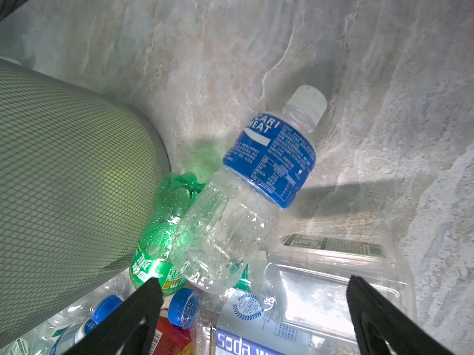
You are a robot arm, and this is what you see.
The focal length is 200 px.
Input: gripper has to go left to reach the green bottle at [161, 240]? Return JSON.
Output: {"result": true}
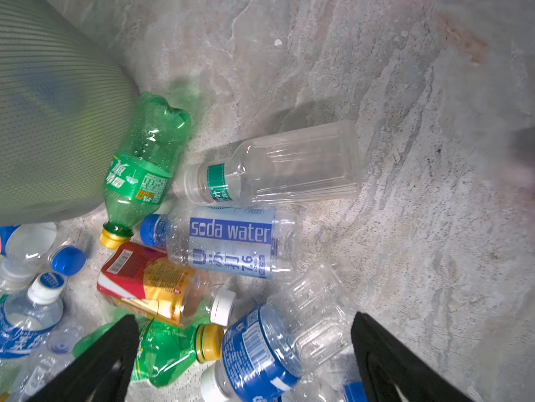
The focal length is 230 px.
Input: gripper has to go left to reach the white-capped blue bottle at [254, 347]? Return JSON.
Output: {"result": false}
